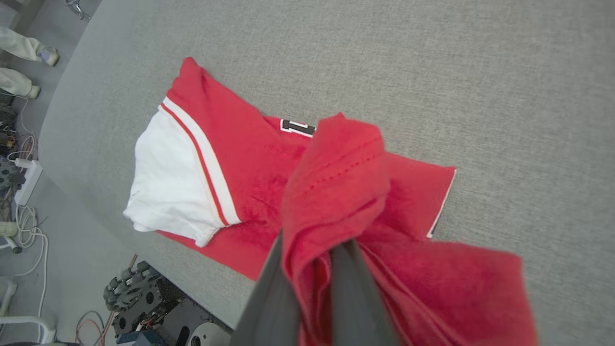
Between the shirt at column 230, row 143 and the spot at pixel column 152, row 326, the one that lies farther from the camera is the spot at pixel column 152, row 326.
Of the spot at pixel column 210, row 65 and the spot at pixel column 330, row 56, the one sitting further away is the spot at pixel column 210, row 65.
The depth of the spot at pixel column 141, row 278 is 20 inches.
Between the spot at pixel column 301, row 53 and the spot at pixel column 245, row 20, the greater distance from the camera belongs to the spot at pixel column 245, row 20.
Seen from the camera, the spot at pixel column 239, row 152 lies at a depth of 8 inches.
